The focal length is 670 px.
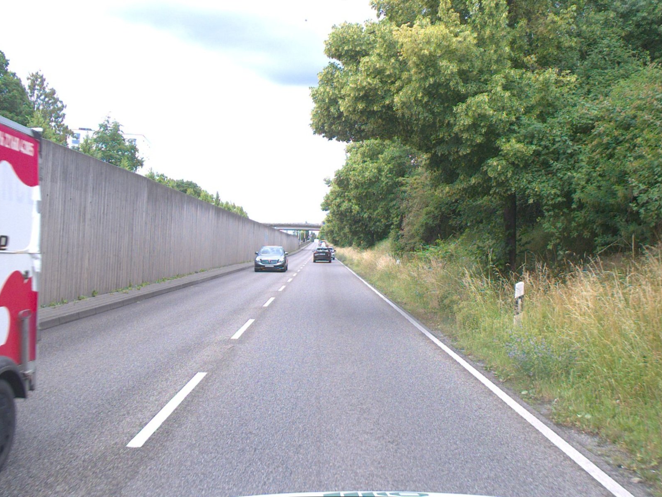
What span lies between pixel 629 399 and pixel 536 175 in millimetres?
6821

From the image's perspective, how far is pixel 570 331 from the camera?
832cm

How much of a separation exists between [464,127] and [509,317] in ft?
12.7

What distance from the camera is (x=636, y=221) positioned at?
36.4 ft

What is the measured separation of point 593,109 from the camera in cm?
1239

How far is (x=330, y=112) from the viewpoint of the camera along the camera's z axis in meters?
15.8

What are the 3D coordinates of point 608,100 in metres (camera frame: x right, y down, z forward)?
(4.88, -2.49, 11.69)

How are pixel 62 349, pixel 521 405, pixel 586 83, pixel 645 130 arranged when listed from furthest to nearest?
pixel 586 83 → pixel 645 130 → pixel 521 405 → pixel 62 349

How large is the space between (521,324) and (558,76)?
18.2 feet

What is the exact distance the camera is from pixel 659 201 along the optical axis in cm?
991

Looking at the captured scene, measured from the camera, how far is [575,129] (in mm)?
12449

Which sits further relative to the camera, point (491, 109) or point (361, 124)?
point (361, 124)

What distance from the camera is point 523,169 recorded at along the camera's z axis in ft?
41.3

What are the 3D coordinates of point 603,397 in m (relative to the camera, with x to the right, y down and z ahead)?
(2.68, 1.40, 6.56)

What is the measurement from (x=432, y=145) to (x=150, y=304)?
8103 mm

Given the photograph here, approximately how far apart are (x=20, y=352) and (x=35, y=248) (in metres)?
0.88

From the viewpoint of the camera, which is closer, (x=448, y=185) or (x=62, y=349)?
(x=62, y=349)

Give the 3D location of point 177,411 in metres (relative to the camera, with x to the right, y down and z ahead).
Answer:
(-1.42, 1.44, 6.23)

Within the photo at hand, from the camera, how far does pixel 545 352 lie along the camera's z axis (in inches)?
303

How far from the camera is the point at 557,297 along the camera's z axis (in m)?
9.17

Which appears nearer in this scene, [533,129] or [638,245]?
[638,245]

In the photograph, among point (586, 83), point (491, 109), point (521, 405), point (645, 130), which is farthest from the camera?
point (586, 83)

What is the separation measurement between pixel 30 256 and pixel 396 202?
29.3 metres
